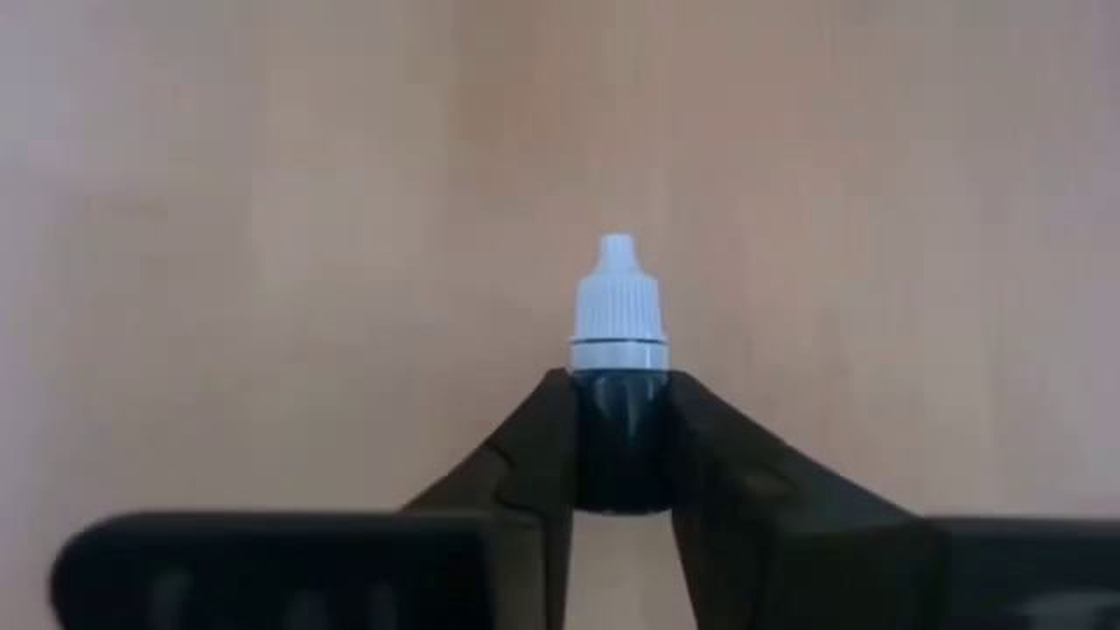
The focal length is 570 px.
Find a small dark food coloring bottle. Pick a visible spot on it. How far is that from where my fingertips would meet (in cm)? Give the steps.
Where the fingertips would meet: at (614, 412), depth ≈ 10.9 cm
Small dark food coloring bottle: at (620, 349), depth ≈ 9.3 cm
Ahead = object depth - fingertip depth = 9.3 - 10.9 = -1.6 cm
Right of the fingertips ≈ -0.1 cm
Down from the fingertips ≈ -1.3 cm
Distance = √(ahead² + right² + down²) = √((-1.6)² + (-0.1)² + (-1.3)²) = 2.1 cm
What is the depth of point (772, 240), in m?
0.137
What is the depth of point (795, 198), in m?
0.139
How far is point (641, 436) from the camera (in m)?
0.090
